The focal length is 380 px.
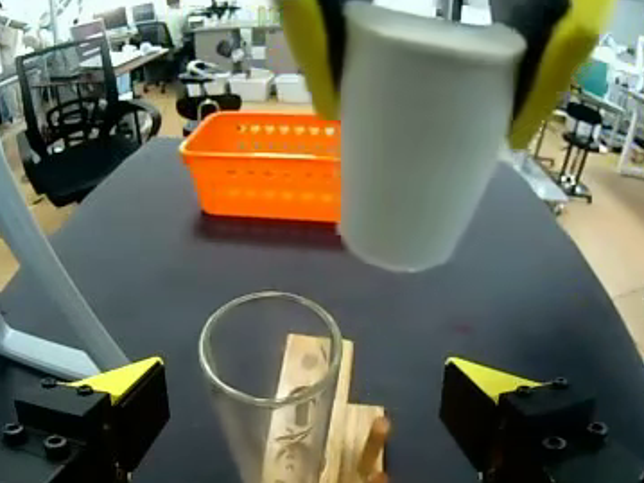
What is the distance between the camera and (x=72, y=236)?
400 mm

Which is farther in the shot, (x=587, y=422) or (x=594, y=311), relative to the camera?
(x=594, y=311)

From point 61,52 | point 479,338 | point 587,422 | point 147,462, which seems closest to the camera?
point 587,422

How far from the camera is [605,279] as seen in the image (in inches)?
61.66

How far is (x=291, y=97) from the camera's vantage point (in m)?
3.44

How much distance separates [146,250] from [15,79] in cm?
275.3

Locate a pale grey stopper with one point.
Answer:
[417,162]

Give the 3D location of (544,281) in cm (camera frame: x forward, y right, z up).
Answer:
(38.3, 25.5, -4.7)

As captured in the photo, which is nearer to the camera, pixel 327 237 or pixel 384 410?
pixel 384 410

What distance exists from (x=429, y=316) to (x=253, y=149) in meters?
0.34

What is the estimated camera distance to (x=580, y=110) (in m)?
2.11

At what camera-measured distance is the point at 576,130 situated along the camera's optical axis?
212.0cm

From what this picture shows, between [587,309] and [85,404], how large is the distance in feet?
1.46

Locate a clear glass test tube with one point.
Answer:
(273, 430)

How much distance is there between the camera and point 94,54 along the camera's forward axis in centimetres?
138.7

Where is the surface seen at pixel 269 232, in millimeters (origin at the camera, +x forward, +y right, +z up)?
(432, -59, 10)

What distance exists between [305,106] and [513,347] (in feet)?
11.15

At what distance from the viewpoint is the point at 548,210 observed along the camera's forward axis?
51.6 cm

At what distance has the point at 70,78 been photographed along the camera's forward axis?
138.2cm
